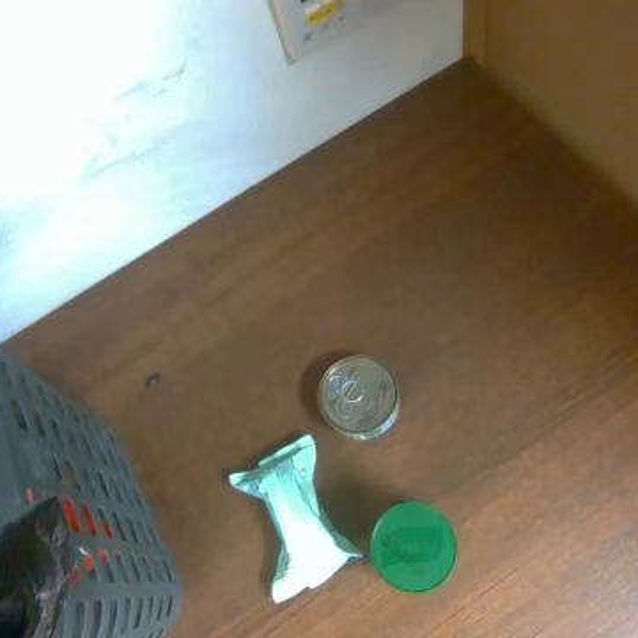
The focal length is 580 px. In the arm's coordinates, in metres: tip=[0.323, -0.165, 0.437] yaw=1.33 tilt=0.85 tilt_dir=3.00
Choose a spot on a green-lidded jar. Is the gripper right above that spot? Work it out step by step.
Green-lidded jar: at (415, 537)
Going straight down, the gripper lands at: (424, 560)
Offset right in the picture ≈ -0.006 m
Offset up in the picture ≈ 0.016 m
Picture right, in the arm's axes = (cos(yaw), sin(yaw)) = (cos(1.33), sin(1.33)) = (0.238, 0.971)
Picture up, in the arm's axes = (-sin(yaw), cos(yaw)) = (-0.971, 0.238)
Move = offset right × picture right + offset up × picture up = -0.006 × (0.238, 0.971) + 0.016 × (-0.971, 0.238) = (-0.017, -0.002) m
Goal = tip + move = (0.323, -0.165) + (-0.017, -0.002) = (0.306, -0.167) m
Distance to move = √((-0.017)² + (-0.002)²) = 0.017 m
Lined up (within 0.02 m)? 0.017 < 0.02, so yes
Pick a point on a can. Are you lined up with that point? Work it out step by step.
Can: at (360, 392)
Going straight down, the gripper lands at: (424, 560)
Offset right in the picture ≈ -0.056 m
Offset up in the picture ≈ 0.146 m
Picture right, in the arm's axes = (cos(yaw), sin(yaw)) = (cos(1.33), sin(1.33)) = (0.238, 0.971)
Picture up, in the arm's axes = (-sin(yaw), cos(yaw)) = (-0.971, 0.238)
Move = offset right × picture right + offset up × picture up = -0.056 × (0.238, 0.971) + 0.146 × (-0.971, 0.238) = (-0.155, -0.020) m
Goal = tip + move = (0.323, -0.165) + (-0.155, -0.020) = (0.168, -0.185) m
Distance to move = √((-0.155)² + (-0.020)²) = 0.156 m
Lined up (within 0.02 m)? 0.156 ≥ 0.02, so no
